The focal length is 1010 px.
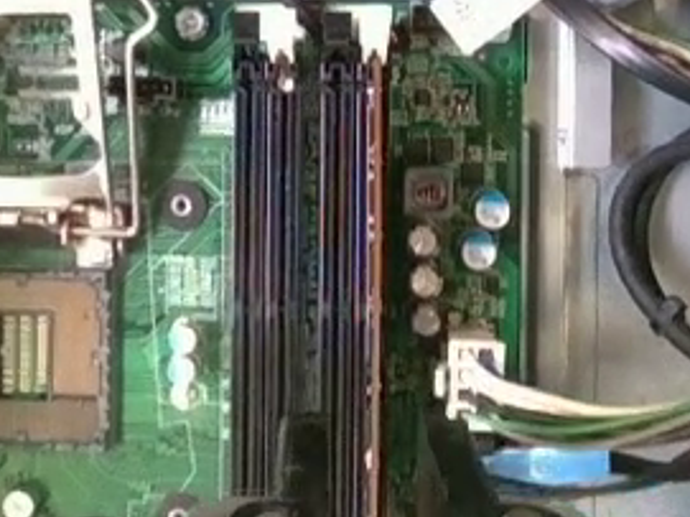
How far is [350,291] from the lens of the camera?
234 millimetres

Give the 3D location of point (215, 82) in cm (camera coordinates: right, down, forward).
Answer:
(-3.1, -4.2, 23.6)

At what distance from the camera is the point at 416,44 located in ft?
0.767

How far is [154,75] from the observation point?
0.772 ft

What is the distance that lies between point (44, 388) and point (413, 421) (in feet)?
0.290

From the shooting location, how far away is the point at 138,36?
0.701 feet

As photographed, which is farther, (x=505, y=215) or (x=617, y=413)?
(x=505, y=215)

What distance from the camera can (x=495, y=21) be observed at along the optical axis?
0.205m

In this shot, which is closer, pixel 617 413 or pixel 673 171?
pixel 617 413

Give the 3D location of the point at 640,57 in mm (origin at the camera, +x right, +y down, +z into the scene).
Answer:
(58, -40, 198)

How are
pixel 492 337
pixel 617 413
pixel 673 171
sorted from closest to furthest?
pixel 617 413, pixel 492 337, pixel 673 171

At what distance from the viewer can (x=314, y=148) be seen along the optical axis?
0.234m

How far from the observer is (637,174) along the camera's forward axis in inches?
9.59

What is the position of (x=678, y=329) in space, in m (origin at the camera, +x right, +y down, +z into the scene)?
(0.075, 0.015, 0.232)

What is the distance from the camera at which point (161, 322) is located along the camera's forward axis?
0.243 m

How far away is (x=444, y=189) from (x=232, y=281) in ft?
0.174

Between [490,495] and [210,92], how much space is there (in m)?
0.134

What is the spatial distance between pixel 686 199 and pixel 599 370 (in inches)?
1.86

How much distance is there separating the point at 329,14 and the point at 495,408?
90 millimetres

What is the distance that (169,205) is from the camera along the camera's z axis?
23.9 cm

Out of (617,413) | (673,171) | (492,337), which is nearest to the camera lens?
(617,413)

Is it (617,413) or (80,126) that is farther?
(80,126)

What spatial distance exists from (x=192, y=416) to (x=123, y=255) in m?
0.042
